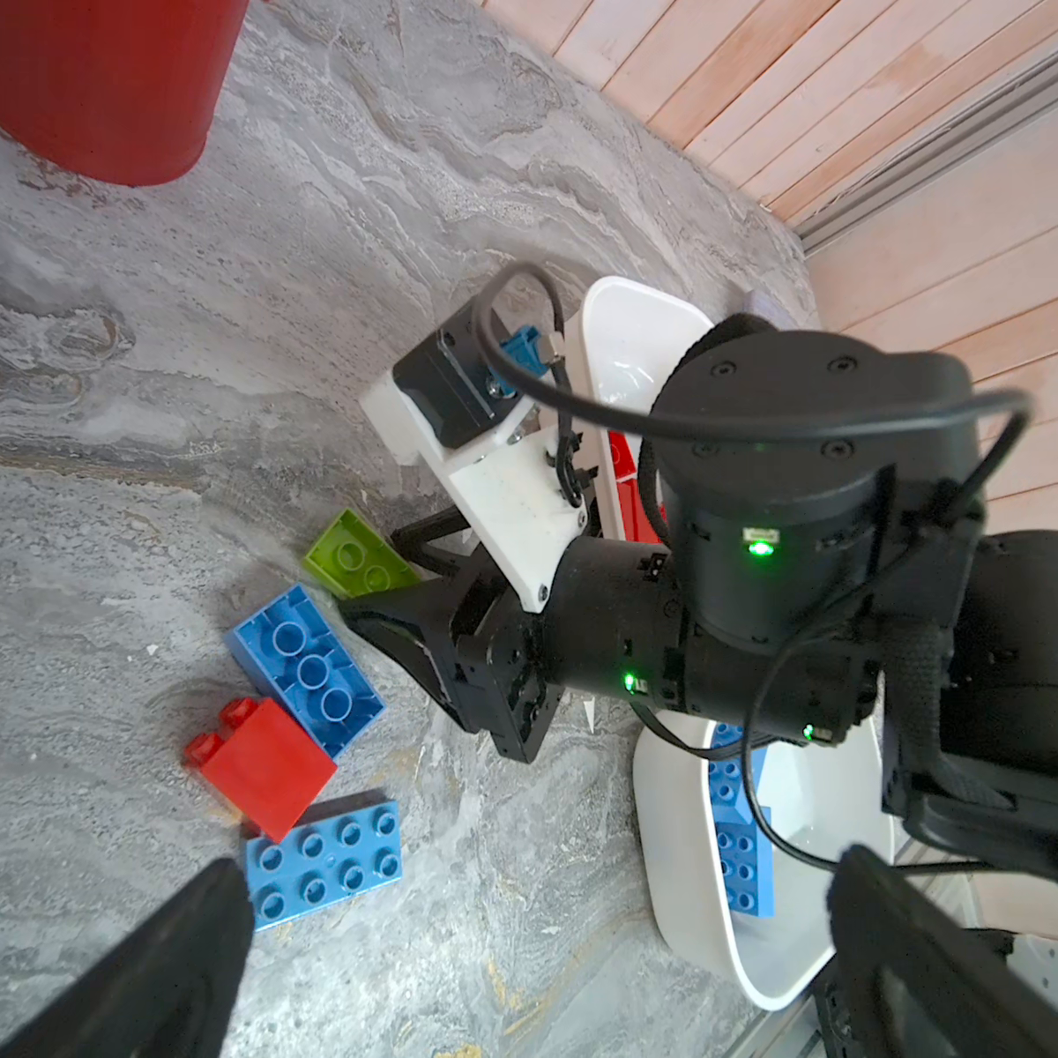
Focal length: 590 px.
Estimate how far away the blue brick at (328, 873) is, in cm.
23.5
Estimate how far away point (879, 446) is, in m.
0.13
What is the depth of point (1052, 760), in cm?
14.8
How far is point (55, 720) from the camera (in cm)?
20.5
